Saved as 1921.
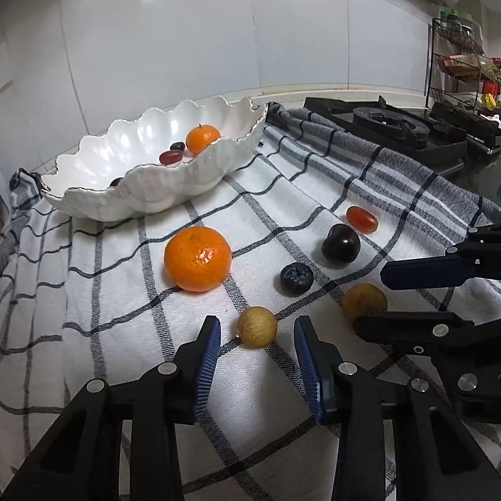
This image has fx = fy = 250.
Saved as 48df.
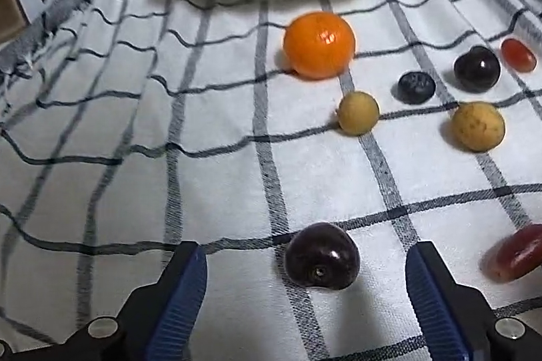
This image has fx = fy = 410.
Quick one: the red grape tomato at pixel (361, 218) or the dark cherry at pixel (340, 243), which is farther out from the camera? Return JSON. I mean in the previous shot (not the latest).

{"answer": "red grape tomato"}

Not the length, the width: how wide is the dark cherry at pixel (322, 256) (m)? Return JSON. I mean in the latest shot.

{"answer_m": 0.029}

